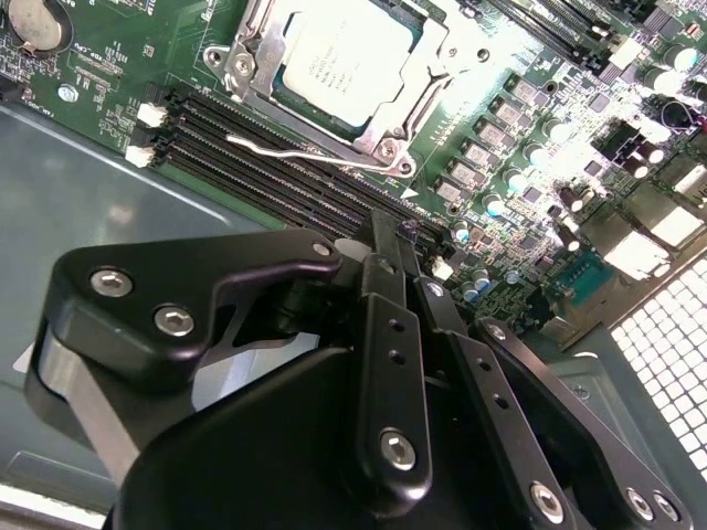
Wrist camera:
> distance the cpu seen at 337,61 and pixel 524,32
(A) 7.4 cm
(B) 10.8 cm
A
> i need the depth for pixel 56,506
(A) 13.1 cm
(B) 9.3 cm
B
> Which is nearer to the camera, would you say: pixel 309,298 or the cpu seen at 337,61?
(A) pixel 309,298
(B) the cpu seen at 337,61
A
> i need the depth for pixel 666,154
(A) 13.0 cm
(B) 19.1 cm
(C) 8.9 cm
B
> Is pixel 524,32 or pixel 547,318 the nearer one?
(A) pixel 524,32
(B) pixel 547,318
A
